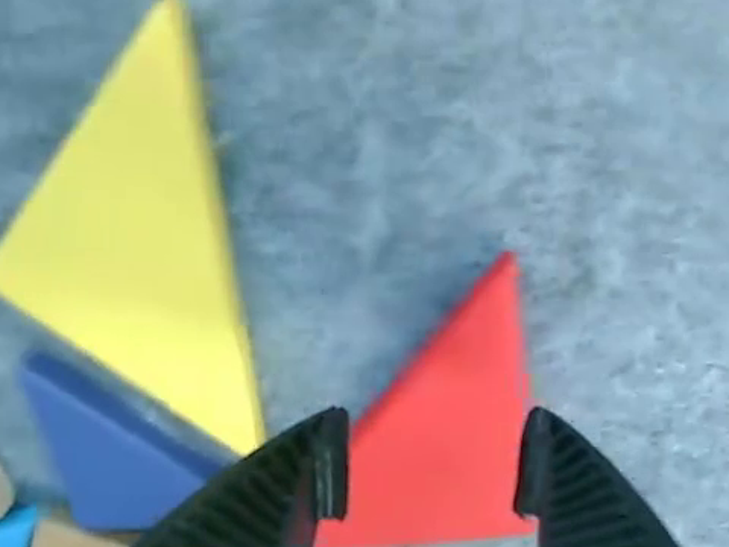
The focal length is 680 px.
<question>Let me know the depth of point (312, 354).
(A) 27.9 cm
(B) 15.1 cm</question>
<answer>(B)</answer>
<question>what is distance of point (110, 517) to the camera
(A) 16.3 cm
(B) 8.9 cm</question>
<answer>(A)</answer>
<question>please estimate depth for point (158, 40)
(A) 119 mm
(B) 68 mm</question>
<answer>(A)</answer>
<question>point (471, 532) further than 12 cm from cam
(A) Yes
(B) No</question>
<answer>(A)</answer>
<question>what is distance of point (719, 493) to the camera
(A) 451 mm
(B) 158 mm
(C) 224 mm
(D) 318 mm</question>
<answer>(B)</answer>
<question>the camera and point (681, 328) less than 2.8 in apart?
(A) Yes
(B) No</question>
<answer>(B)</answer>
